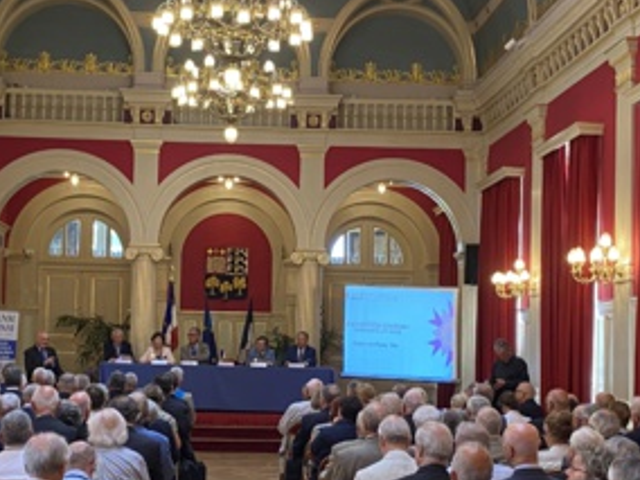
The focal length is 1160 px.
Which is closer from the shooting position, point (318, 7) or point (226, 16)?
point (226, 16)

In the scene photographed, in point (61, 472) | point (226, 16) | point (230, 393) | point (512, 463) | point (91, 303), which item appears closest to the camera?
point (61, 472)

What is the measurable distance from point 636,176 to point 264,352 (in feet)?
22.4

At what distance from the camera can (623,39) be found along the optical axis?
38.2ft

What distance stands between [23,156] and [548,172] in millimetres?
8086

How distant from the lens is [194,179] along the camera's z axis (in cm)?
1771

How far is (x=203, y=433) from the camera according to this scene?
49.8 ft

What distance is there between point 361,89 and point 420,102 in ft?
3.06

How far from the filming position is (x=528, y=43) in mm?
14823

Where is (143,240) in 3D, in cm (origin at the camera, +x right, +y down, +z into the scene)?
(-267, 0, 1752)

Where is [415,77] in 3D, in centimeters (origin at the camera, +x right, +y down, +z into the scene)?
(149, -253, 1841)

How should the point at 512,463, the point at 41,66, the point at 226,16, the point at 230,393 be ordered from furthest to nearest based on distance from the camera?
the point at 41,66
the point at 230,393
the point at 226,16
the point at 512,463

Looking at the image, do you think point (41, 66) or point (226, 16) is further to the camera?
point (41, 66)

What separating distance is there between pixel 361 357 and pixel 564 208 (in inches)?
167

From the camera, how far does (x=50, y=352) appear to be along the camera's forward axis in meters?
16.0

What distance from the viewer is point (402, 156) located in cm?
1810

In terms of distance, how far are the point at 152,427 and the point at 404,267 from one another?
13.9 metres

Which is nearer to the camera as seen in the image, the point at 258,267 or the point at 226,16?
the point at 226,16

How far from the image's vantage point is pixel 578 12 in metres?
12.9

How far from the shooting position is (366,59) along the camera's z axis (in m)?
18.5

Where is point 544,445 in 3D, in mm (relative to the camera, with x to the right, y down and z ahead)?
(1869, 1713, 9738)

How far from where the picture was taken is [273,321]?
2141 centimetres

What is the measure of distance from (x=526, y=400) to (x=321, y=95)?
738 centimetres
